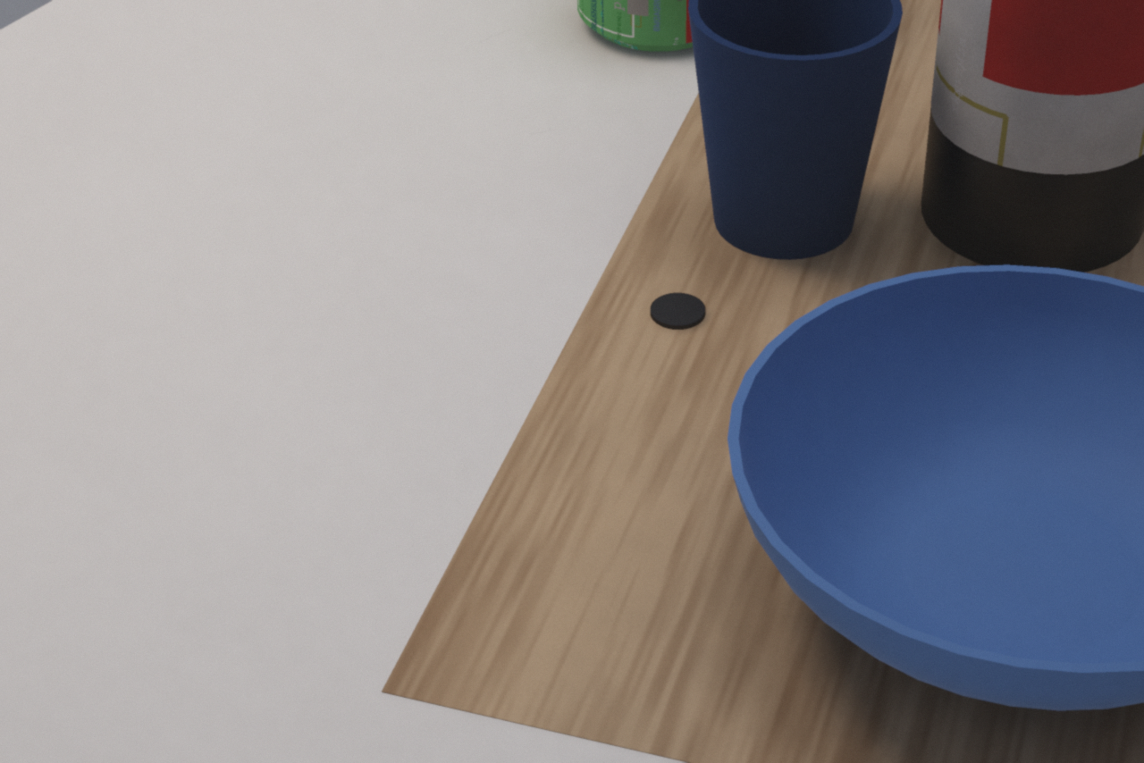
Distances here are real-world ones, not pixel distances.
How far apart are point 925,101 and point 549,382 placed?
21.7cm

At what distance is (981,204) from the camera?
0.69 metres

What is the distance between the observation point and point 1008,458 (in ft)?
2.04

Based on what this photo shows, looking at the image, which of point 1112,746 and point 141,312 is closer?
point 1112,746

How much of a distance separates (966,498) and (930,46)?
0.27m

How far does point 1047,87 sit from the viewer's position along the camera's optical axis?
659 mm

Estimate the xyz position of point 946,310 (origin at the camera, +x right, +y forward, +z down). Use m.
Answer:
(0.111, 0.626, -0.021)

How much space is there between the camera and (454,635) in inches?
22.69

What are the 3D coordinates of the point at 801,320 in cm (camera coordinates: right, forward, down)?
(6.6, 60.5, -1.8)

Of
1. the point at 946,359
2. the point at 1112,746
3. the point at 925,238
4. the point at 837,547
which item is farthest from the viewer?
the point at 925,238

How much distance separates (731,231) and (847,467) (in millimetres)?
133

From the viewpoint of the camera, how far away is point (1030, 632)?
56.8 cm

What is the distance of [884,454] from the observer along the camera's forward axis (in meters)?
0.62

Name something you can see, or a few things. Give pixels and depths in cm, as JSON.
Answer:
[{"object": "coin", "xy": [677, 311], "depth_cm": 68.7}]

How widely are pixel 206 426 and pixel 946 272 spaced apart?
0.23 meters

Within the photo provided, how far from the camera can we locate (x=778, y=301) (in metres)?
0.69

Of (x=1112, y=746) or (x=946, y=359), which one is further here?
(x=946, y=359)

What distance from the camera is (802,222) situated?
2.300 ft
